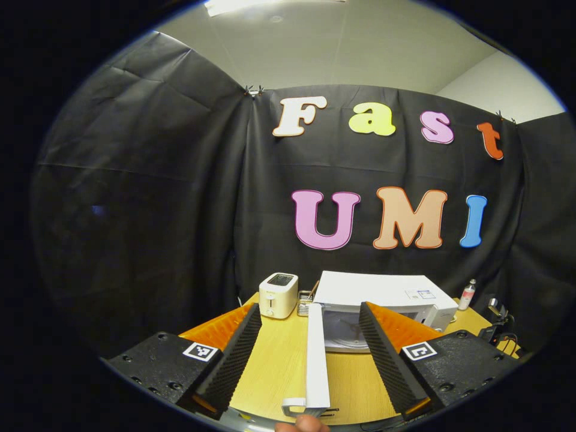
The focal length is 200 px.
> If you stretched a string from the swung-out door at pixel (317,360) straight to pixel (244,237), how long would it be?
0.811 meters
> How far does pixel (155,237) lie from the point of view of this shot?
0.561 meters
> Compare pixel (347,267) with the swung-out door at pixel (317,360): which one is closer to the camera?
The swung-out door at pixel (317,360)
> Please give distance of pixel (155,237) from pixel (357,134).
0.997 meters
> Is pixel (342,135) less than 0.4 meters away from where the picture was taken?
No
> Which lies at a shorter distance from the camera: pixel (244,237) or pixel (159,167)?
Pixel (159,167)
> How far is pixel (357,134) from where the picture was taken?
0.814 meters
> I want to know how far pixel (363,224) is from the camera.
0.808 meters
